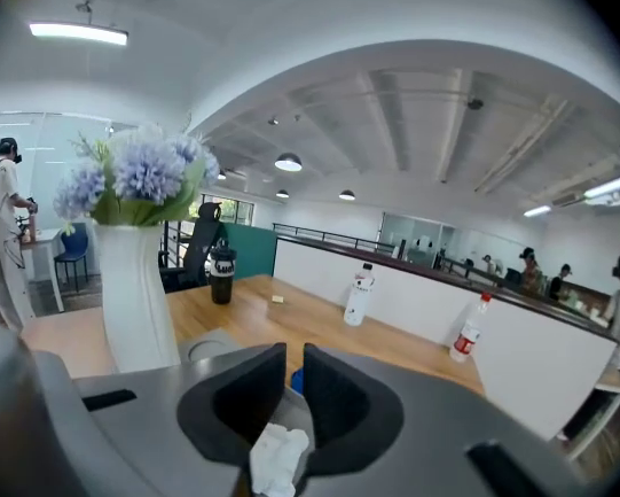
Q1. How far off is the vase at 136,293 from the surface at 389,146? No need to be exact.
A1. 505 cm

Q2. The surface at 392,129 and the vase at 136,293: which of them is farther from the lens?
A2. The surface at 392,129

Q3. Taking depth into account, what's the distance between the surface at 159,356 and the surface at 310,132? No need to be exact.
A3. 485 cm

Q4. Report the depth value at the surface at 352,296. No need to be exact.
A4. 56 cm

